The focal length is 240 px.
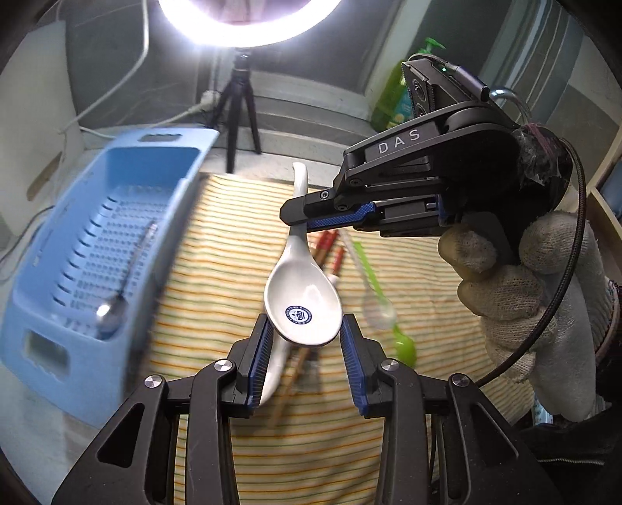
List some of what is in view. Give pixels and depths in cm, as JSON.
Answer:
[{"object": "striped cloth", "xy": [218, 303], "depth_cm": 21.1}, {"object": "blue basket", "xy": [117, 241], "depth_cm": 23.9}, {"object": "white ceramic spoon", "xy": [301, 299], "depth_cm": 12.1}]

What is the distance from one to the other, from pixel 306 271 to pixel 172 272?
0.519ft

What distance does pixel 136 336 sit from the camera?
0.501 feet

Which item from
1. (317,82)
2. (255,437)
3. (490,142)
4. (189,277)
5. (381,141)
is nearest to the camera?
(490,142)

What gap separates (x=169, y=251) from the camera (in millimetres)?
219

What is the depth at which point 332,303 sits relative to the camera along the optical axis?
0.391 feet

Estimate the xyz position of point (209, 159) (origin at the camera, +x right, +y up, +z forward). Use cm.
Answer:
(-18.3, 18.7, 39.9)

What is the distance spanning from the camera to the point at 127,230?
253 mm

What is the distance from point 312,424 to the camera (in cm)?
16.6

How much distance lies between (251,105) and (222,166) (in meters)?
0.122

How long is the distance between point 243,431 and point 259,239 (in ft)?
0.654

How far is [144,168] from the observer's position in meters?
0.276

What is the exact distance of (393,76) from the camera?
1.302 feet

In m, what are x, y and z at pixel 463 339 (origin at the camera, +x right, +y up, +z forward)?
(0.210, -0.108, 0.259)

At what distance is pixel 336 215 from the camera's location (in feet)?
0.480

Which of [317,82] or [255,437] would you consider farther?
[317,82]

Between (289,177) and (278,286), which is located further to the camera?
(289,177)

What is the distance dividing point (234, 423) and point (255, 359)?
0.120 metres
